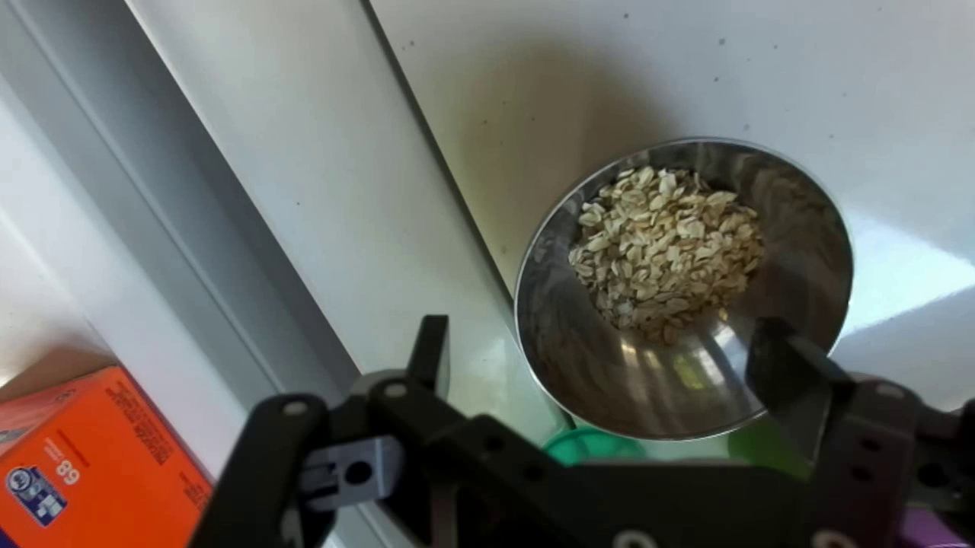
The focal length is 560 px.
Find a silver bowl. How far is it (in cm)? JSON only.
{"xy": [651, 390], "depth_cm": 24.7}
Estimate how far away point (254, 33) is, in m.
0.23
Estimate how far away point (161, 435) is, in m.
0.29
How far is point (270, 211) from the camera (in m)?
0.26
